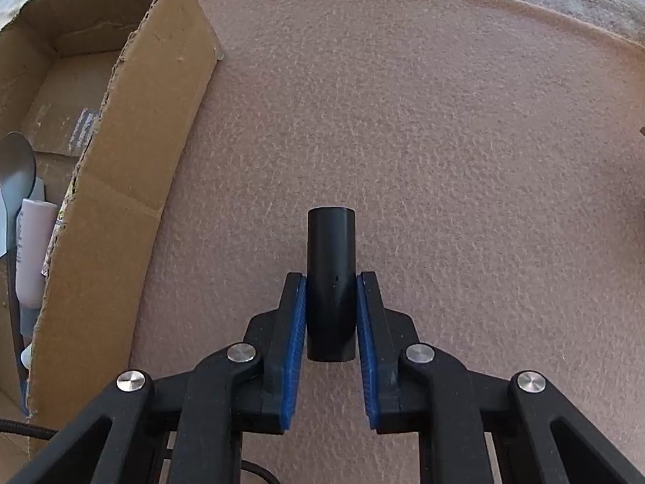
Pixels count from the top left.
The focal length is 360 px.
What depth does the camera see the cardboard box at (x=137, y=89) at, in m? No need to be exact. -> 0.12
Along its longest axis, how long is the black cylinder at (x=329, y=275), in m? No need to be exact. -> 0.05
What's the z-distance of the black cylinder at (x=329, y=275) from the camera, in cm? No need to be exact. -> 11
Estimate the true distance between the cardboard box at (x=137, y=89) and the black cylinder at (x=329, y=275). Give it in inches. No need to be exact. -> 4
